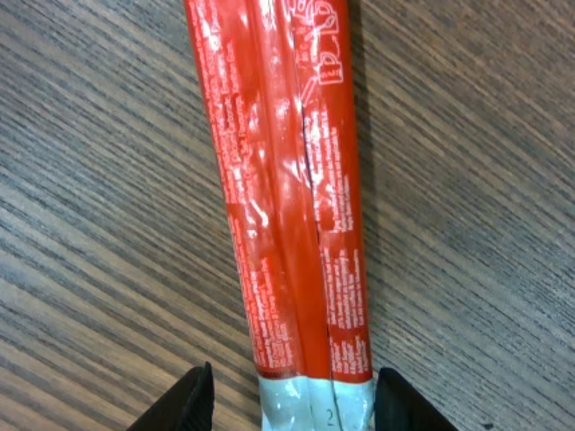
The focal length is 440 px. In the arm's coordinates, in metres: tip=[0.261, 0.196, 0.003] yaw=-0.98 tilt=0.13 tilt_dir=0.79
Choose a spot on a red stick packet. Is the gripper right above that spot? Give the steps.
Red stick packet: pixel (268, 34)
Spot straight below the gripper: (292, 388)
Error right in the image ≈ -0.004 m
Error up in the image ≈ 0.071 m
Image right, in the arm's axes = (cos(yaw), sin(yaw)) = (cos(-0.98), sin(-0.98)) = (0.557, -0.830)
Image up, in the arm's axes = (-sin(yaw), cos(yaw)) = (0.830, 0.557)
Move = error right × image right + error up × image up = -0.004 × (0.557, -0.830) + 0.071 × (0.830, 0.557) = (0.057, 0.043) m
Target = tip + move = (0.261, 0.196) + (0.057, 0.043) = (0.318, 0.239) m
Distance to move = √(0.057² + 0.043²) = 0.071 m
Lined up (within 0.02 m)? 0.071 ≥ 0.02, so no
